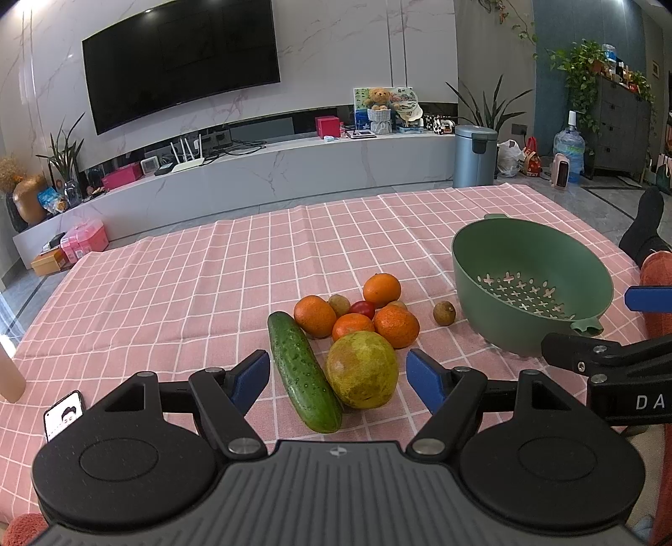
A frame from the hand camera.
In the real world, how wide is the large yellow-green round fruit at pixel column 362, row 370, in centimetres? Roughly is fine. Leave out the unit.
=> 6
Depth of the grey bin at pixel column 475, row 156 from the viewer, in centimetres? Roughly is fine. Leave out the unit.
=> 145
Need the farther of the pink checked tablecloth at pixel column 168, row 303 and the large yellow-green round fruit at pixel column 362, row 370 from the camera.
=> pink checked tablecloth
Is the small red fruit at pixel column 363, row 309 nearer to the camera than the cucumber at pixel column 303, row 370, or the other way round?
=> cucumber
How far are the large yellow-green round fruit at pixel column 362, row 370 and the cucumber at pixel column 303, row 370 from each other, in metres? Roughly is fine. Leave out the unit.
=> 0.06
